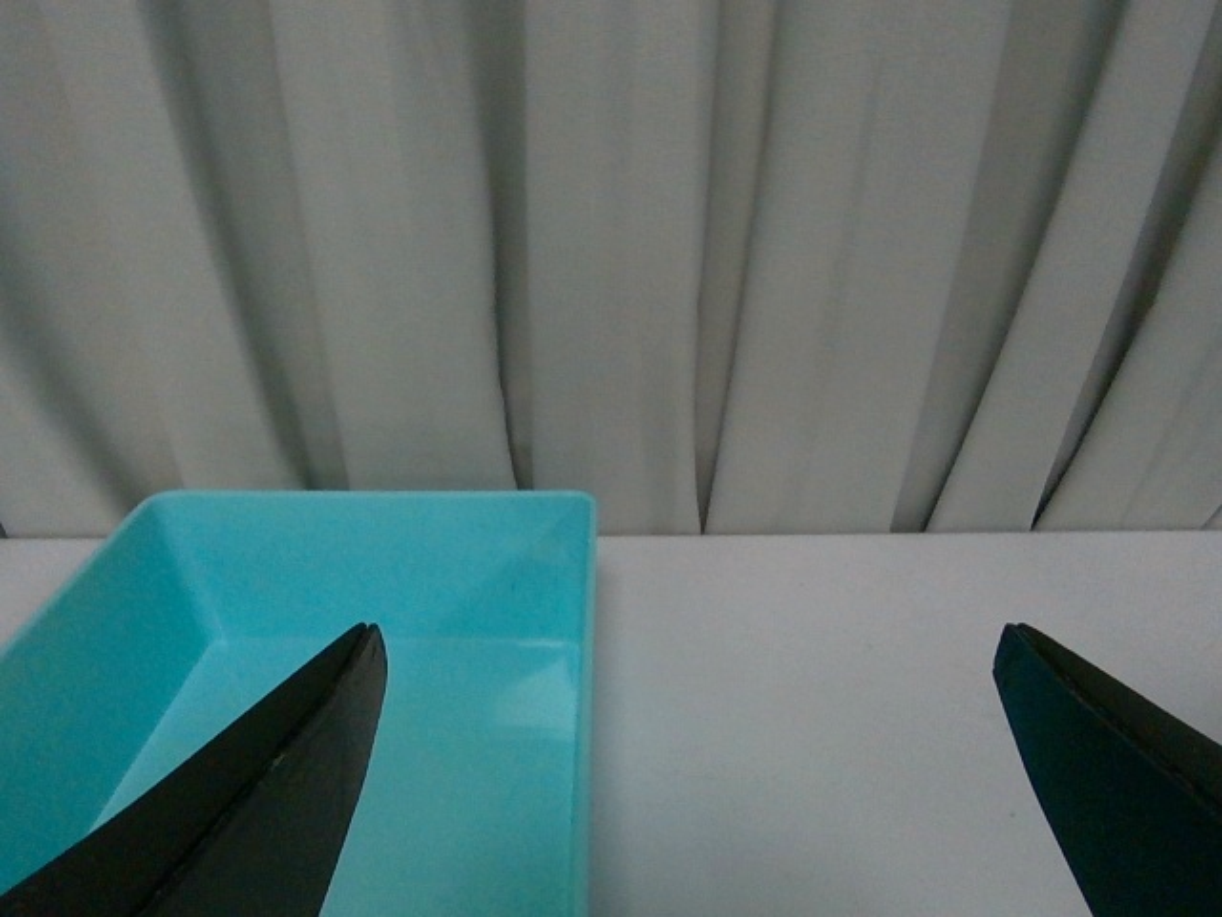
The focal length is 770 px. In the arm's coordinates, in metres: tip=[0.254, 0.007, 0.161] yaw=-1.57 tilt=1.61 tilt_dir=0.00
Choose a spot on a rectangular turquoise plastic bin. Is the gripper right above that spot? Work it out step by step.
Rectangular turquoise plastic bin: pixel (214, 593)
Going straight down, the gripper lands: below the image
Offset right in the image ~ -0.229 m
Offset up in the image ~ 0.271 m
Image right, in the arm's axes = (cos(yaw), sin(yaw)) = (cos(-1.57), sin(-1.57)) = (0.001, -1.000)
Image up, in the arm's axes = (-sin(yaw), cos(yaw)) = (1.000, 0.001)
Move = offset right * image right + offset up * image up = -0.229 * (0.001, -1.000) + 0.271 * (1.000, 0.001) = (0.271, 0.229) m
Target = tip + move = (0.254, 0.007) + (0.271, 0.229) = (0.525, 0.236) m
Distance to move = sqrt(0.271**2 + 0.229**2) = 0.355 m
Lined up (within 0.02 m)? 0.355 >= 0.02, so no
